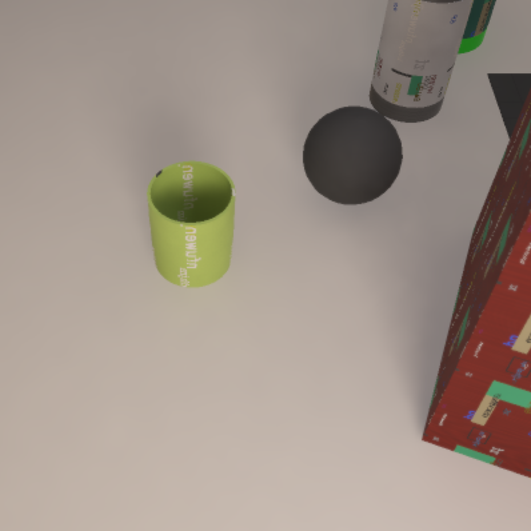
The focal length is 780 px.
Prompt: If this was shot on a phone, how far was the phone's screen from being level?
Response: 38 deg

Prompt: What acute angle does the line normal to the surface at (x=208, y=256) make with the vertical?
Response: 89 deg

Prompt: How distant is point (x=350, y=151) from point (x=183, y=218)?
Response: 118 mm

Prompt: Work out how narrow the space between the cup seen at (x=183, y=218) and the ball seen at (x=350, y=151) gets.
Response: 64 mm

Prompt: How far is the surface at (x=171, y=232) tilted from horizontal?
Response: 90 deg

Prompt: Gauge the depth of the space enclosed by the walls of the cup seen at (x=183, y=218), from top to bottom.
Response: 59 mm

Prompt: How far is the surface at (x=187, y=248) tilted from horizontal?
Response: 89 deg

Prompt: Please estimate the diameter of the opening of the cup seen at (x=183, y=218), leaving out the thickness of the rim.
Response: 50 mm

